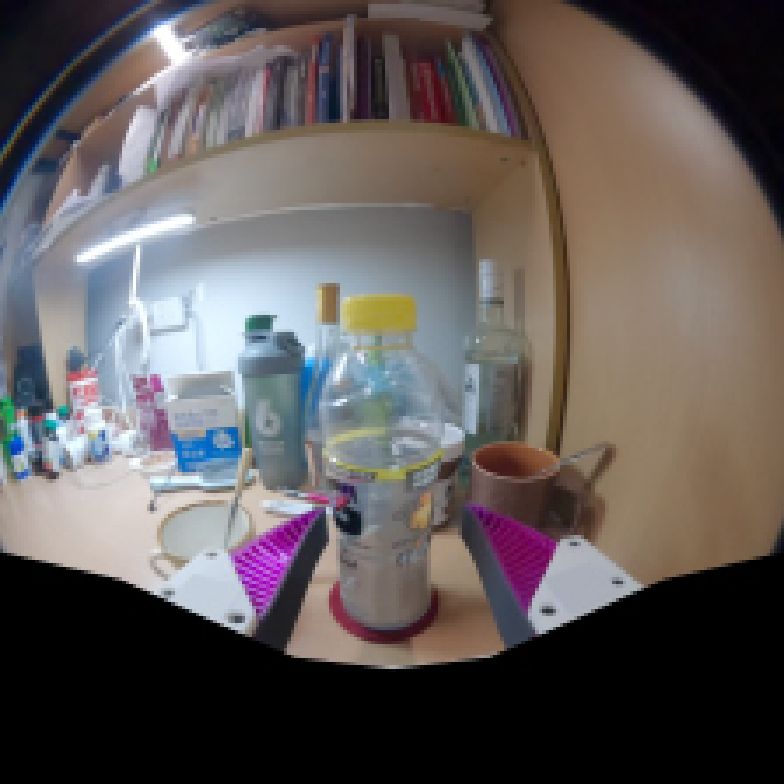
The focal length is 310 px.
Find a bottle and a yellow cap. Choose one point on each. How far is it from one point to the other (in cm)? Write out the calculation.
Bottle: pixel (379, 411), depth ~ 14.9 cm
Yellow cap: pixel (372, 313), depth ~ 15.3 cm
Difference in the image plane ~ 5.0 cm
Depth difference = 15.3 - 14.9 = 0.4 cm
Straight-line distance = sqrt(difference in the image plane**2 + depth difference**2) = sqrt(5.0**2 + 0.4**2) = 5.0 cm
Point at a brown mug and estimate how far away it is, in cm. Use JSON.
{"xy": [505, 484], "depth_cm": 26.1}
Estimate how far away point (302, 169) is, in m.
0.334
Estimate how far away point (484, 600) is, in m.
0.216
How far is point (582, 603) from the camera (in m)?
0.055
